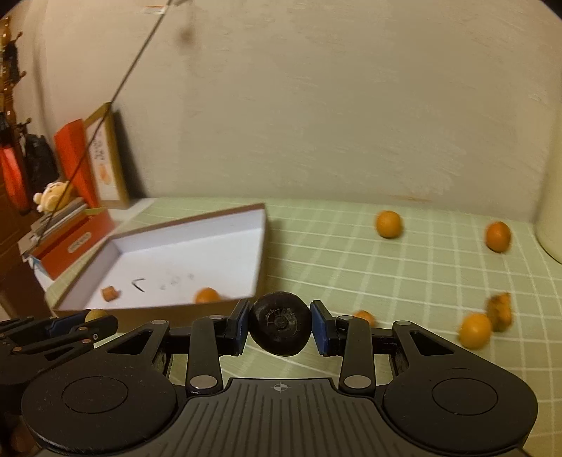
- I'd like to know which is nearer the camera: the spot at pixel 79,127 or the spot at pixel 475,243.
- the spot at pixel 475,243
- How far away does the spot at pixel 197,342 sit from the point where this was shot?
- 78 millimeters
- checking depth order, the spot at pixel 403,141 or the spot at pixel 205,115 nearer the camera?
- the spot at pixel 403,141
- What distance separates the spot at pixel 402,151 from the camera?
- 383 millimeters
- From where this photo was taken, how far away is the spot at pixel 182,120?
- 552 millimeters
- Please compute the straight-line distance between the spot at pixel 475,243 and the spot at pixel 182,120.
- 640 millimeters
